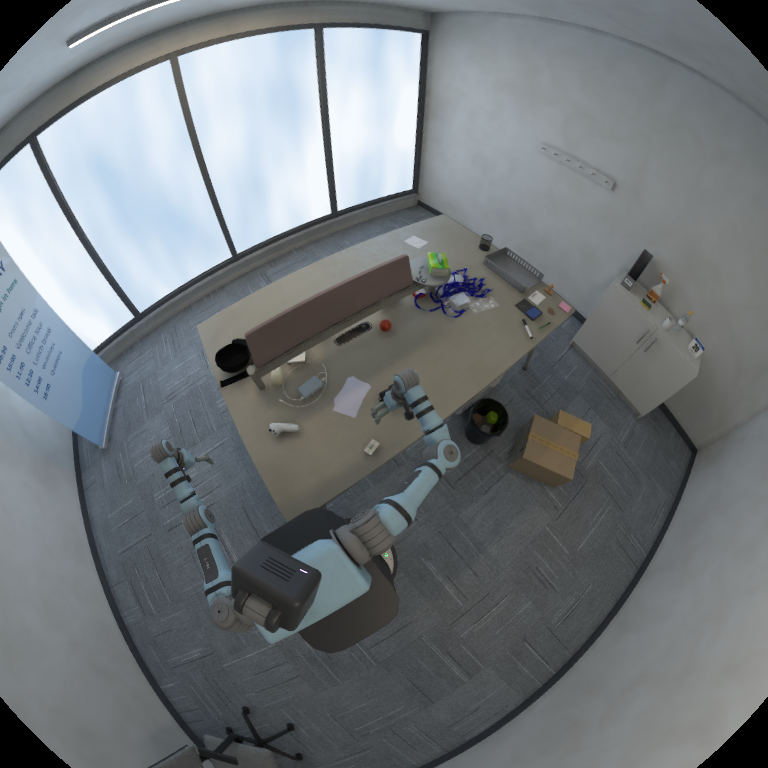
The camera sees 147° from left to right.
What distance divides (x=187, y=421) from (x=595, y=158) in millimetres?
3925

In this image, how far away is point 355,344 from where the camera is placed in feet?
4.748

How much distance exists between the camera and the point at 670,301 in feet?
5.204

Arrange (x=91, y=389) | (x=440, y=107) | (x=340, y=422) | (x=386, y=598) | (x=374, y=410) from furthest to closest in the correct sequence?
(x=440, y=107) → (x=91, y=389) → (x=340, y=422) → (x=374, y=410) → (x=386, y=598)

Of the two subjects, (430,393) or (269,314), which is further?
(269,314)

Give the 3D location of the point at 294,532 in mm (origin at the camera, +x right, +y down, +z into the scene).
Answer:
(-265, 439, 782)

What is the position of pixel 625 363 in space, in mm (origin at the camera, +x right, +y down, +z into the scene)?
(2029, -172, 1930)

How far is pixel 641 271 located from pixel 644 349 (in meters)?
0.653

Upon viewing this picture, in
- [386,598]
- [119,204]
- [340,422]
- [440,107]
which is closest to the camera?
[386,598]

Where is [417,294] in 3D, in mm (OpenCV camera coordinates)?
(184, -491, 1581)

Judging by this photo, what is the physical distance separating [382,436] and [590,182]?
258.8 centimetres

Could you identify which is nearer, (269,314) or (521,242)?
(269,314)

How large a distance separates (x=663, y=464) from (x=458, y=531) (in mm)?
2096

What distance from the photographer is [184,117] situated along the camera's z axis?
1.277m

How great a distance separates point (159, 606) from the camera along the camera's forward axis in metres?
1.282

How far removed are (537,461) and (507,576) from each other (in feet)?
2.540

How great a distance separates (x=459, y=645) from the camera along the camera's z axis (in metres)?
1.296

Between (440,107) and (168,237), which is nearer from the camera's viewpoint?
(168,237)

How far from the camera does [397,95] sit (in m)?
2.155

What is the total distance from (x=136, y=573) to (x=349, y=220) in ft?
13.558

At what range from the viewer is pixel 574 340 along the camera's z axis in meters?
2.324

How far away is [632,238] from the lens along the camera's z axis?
5.345ft

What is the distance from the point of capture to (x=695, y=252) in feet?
3.878
